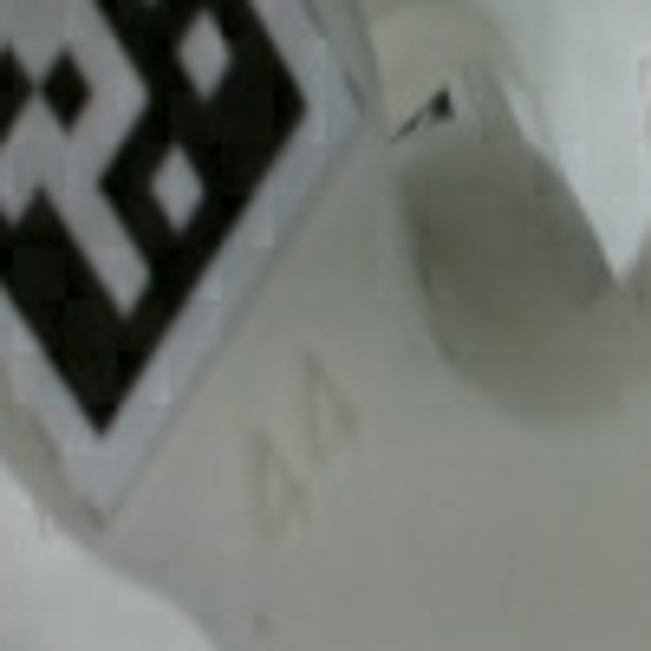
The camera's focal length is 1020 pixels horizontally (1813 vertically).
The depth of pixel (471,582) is 75 mm.
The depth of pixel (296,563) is 75 mm.
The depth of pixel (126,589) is 194 mm.
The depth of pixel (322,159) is 69 mm.
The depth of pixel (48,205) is 70 mm.
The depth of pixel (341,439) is 73 mm.
